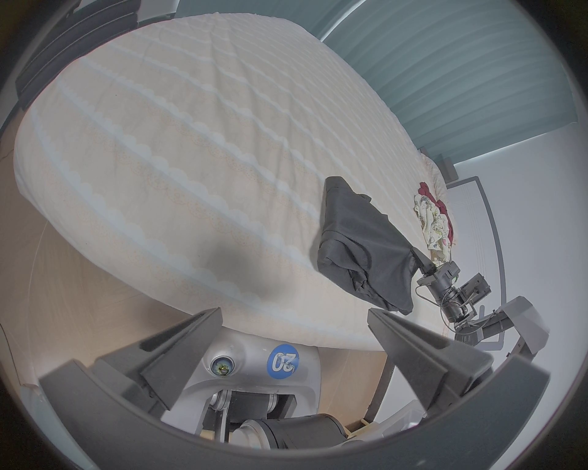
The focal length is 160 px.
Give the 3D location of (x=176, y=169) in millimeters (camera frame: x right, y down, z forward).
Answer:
(-134, -76, 149)

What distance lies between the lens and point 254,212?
7.62 inches

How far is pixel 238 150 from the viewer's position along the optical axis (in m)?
0.195

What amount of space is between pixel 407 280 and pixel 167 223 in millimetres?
439

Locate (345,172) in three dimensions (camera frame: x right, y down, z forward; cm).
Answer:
(11.3, -13.7, 32.2)

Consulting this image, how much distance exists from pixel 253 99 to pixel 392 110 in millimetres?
1595

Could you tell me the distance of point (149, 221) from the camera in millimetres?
128

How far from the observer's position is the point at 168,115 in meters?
0.146

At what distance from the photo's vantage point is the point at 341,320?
0.241 meters

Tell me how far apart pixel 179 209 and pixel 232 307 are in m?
0.122

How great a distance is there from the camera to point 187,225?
0.150 metres

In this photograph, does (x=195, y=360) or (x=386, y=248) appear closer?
(x=195, y=360)

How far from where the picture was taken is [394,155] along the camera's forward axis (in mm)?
570

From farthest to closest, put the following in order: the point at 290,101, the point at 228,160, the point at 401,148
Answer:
the point at 401,148
the point at 290,101
the point at 228,160

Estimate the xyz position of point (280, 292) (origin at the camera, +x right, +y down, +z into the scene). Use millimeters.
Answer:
(-17, 72, 193)

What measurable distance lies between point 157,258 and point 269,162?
0.186m

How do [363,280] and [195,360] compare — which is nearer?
[195,360]

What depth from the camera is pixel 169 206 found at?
0.141m

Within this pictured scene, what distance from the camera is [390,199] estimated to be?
42.9 cm

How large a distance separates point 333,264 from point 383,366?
57.80 inches

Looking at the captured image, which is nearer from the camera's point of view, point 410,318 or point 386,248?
point 386,248

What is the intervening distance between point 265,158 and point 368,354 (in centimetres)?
130.7

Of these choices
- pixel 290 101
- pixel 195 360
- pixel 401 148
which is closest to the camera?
pixel 195 360
